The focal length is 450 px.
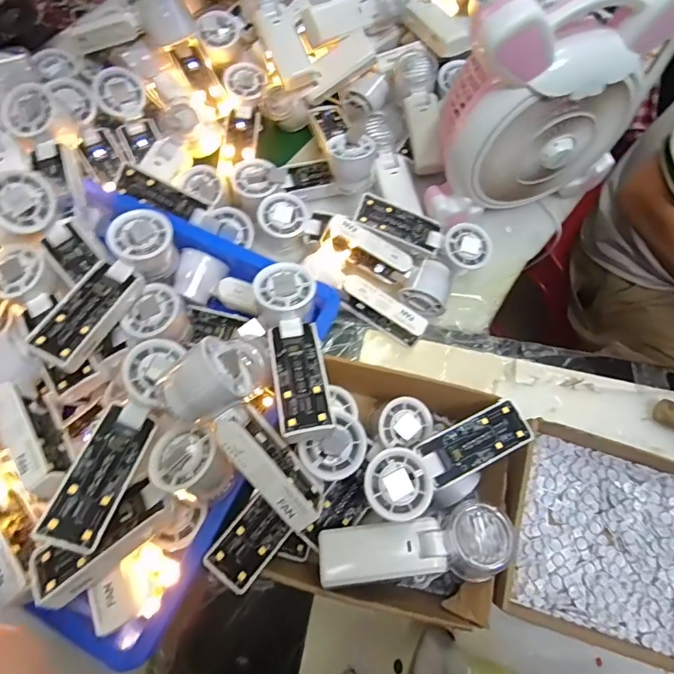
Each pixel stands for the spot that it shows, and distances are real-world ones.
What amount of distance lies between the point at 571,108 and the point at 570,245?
1.674 feet

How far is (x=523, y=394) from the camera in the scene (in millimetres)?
531

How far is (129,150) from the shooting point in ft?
1.89

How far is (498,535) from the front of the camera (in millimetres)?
396

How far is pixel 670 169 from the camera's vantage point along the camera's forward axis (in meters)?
0.50

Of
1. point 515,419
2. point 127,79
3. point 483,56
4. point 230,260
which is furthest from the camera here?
point 127,79

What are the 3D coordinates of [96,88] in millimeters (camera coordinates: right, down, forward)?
(-299, -313, 555)

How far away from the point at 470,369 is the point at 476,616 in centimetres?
24.1

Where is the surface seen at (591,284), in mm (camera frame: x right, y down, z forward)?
(486, -104, 838)

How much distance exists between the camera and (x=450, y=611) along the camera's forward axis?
1.412 ft

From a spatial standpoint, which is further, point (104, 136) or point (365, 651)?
point (104, 136)

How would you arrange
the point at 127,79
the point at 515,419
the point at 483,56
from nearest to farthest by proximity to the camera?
the point at 483,56 → the point at 515,419 → the point at 127,79

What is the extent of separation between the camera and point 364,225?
51.8 centimetres

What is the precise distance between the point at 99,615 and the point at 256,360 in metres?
0.23

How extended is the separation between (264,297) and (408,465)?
7.83 inches

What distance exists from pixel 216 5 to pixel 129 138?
0.25 meters

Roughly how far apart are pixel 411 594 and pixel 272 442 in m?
0.21

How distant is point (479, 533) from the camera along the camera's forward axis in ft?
1.31

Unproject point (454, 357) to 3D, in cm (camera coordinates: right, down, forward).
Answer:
(14.1, 2.2, 53.8)

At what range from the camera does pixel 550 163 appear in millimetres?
489

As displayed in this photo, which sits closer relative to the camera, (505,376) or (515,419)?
(515,419)

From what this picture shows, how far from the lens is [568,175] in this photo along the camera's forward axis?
1.746ft

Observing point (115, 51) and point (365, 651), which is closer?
point (365, 651)
